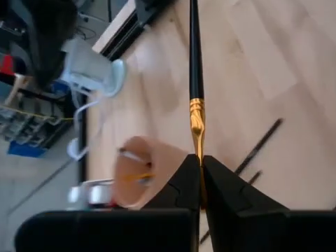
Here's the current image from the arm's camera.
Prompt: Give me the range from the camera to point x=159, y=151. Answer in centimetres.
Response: 24.9

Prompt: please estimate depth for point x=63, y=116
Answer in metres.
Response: 2.929

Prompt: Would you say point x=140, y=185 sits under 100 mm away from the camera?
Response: no

